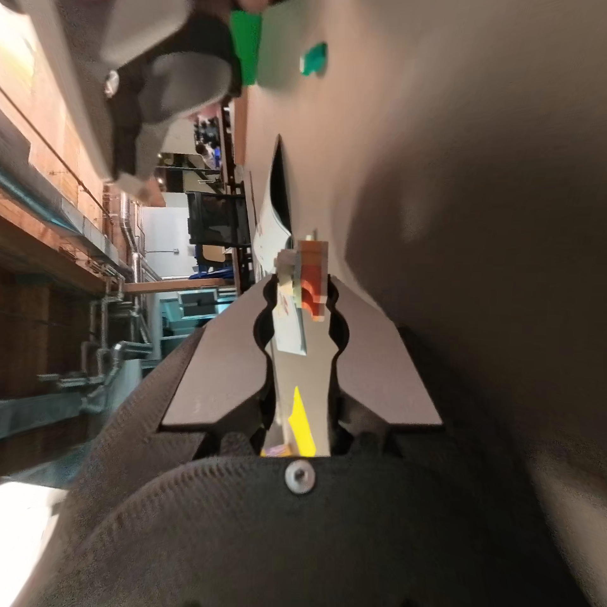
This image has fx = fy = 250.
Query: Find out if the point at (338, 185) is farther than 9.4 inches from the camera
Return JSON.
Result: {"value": false}
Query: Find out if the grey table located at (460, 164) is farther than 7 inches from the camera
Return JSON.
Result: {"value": false}
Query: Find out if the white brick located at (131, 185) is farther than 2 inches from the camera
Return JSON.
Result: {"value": true}
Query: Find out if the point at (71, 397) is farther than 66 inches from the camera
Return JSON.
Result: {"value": true}
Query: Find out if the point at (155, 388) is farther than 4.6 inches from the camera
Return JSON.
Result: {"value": false}
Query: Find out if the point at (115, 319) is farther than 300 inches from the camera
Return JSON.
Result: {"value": false}
